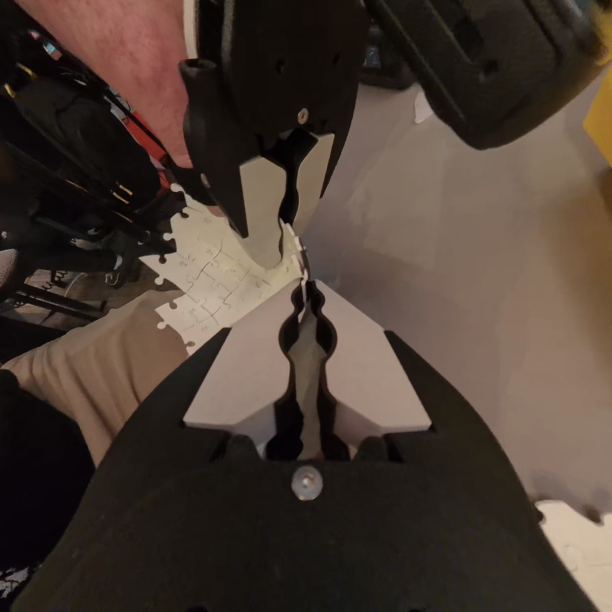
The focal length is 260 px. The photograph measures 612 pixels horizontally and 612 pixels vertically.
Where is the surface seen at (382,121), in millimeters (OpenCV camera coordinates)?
(75, -180, 250)

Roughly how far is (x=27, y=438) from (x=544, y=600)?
1.083 feet

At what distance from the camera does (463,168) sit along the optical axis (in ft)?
0.605

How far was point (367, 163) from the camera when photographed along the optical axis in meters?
0.226

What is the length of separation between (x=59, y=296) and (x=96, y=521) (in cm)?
218.9

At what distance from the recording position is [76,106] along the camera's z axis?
0.929 meters

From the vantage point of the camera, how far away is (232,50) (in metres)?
0.075

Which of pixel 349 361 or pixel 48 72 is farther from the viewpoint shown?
pixel 48 72

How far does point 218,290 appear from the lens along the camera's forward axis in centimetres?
20.3

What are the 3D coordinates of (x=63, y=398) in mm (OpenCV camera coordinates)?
(-262, 100, 277)

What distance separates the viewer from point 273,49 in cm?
8.3

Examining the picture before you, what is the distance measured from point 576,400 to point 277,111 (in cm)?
17.8

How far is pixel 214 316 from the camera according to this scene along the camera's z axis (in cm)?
20.2

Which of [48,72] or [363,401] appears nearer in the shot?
[363,401]

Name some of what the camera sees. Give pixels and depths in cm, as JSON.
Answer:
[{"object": "partly joined puzzle ball", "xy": [212, 281], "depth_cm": 20.2}]

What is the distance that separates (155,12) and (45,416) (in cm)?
33.1

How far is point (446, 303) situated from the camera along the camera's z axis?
0.506 ft

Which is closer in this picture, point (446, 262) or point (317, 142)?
point (317, 142)
